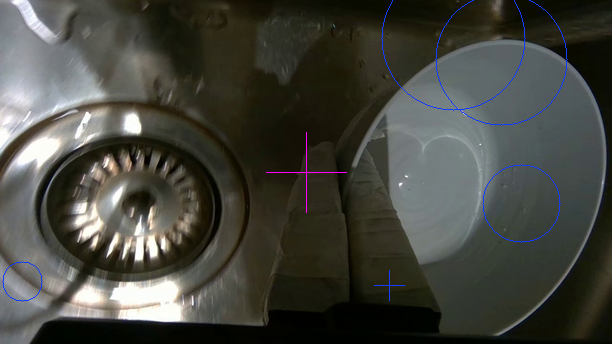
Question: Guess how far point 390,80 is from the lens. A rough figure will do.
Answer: 242 millimeters

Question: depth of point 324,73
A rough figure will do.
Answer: 239 millimeters

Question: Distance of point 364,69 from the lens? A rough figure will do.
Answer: 247 millimeters

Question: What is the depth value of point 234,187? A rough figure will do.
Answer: 229 millimeters

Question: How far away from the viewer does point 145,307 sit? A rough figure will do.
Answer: 218 millimeters

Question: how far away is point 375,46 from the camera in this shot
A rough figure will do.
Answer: 247 millimeters

